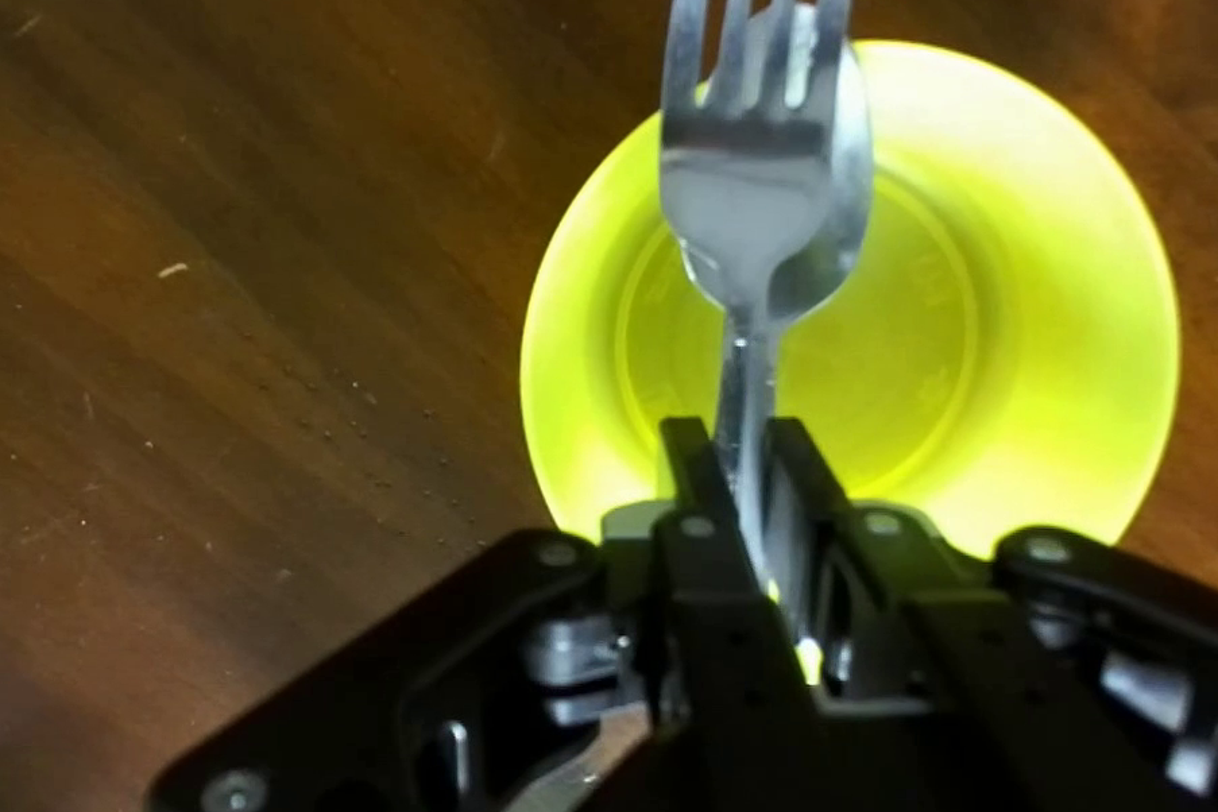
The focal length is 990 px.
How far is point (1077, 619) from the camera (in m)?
0.11
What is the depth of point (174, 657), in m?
0.25
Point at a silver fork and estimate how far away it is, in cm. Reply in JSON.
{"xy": [769, 143], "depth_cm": 16.0}
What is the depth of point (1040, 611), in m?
0.11
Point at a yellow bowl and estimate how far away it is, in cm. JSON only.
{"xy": [978, 372], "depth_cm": 22.8}
